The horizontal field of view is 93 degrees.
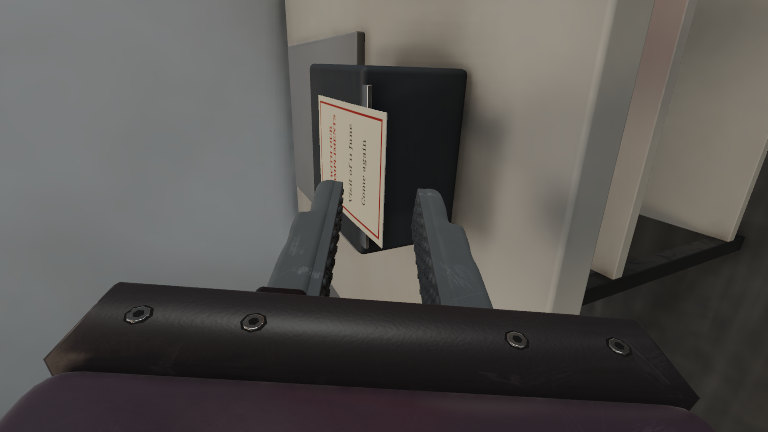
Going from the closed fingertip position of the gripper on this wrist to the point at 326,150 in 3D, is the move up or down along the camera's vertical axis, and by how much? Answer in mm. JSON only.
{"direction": "up", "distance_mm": 45}

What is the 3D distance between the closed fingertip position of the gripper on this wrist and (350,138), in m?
0.083

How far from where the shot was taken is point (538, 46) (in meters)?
0.188

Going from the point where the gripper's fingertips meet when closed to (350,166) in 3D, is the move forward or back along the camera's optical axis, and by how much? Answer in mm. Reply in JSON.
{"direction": "forward", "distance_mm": 75}

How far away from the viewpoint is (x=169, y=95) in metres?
0.608

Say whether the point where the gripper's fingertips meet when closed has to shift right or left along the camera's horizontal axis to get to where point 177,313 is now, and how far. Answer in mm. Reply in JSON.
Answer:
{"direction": "left", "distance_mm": 36}

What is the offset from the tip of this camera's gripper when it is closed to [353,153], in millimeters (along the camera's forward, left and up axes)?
(67, 17, 34)

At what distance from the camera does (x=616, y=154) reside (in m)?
0.186

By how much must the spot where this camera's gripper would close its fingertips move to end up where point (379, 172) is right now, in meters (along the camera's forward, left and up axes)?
(0.039, 0.000, 0.019)

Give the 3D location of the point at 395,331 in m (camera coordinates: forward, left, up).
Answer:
(0.071, -0.002, -0.022)

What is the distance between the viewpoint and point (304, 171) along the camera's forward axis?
0.622m

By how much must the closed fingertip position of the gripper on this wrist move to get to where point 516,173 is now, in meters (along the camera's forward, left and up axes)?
(0.049, -0.079, 0.019)

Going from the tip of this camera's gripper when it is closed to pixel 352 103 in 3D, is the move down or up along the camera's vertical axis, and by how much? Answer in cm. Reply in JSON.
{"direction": "up", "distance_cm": 6.3}

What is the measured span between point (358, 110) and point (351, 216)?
0.071m

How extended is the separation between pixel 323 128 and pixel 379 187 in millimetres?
100

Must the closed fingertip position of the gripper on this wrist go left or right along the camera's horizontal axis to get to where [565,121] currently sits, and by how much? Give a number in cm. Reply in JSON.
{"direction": "right", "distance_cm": 9.1}

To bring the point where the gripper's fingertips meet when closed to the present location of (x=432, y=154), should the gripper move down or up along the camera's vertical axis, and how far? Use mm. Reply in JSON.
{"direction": "up", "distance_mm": 36}

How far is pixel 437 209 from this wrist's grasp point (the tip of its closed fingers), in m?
0.031

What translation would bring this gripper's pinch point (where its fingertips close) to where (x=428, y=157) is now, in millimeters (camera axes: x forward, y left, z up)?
(81, -32, 34)

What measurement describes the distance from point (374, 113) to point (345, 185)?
6.8cm
